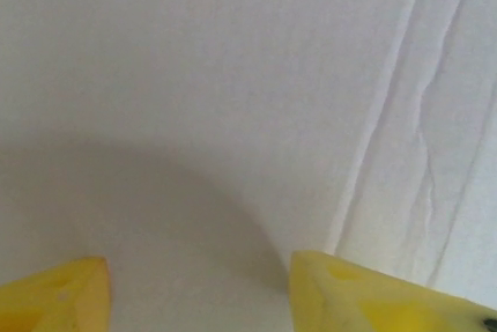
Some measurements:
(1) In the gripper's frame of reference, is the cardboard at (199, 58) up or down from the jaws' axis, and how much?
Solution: Up by 0.035 m.
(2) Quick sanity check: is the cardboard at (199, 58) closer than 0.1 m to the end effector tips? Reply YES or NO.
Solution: YES.
